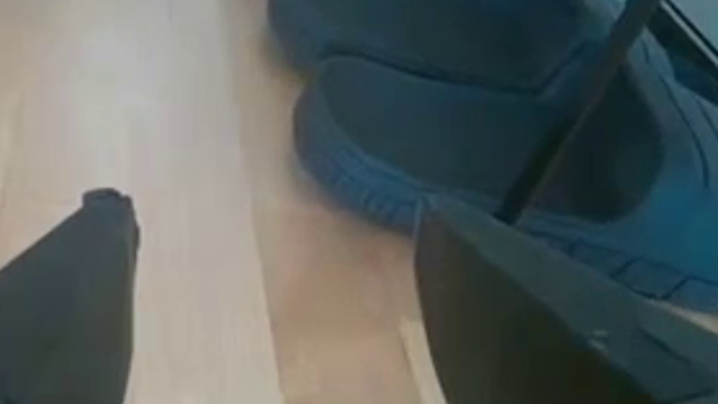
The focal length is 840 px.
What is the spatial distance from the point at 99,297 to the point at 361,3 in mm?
346

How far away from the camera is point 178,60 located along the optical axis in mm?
377

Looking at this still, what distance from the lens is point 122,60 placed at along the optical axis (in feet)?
1.186

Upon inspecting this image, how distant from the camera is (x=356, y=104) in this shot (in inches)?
13.50

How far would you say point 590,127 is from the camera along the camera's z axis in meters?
0.372

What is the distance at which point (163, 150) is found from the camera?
33.1 centimetres

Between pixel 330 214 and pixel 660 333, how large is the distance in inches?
10.47

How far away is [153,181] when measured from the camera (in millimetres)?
317

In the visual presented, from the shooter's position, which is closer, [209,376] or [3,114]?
[209,376]

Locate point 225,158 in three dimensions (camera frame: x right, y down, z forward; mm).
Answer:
(-56, -18, 341)

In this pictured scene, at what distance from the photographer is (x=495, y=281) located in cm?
8.7

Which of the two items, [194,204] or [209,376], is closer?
[209,376]

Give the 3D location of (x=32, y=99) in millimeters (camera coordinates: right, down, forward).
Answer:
(-134, -42, 323)

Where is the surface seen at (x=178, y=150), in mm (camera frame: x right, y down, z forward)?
(-74, -21, 334)

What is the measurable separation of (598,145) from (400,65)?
0.296ft

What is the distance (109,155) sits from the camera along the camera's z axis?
31.7 centimetres

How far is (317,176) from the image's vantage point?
0.332m

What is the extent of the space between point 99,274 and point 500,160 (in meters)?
0.292

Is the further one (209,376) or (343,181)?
(343,181)

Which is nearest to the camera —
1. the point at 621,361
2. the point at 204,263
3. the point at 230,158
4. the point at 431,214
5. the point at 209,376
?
the point at 621,361

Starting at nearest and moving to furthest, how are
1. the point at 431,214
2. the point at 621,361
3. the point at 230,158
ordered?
the point at 621,361
the point at 431,214
the point at 230,158

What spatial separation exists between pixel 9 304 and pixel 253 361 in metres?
0.211

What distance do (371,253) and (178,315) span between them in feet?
0.285
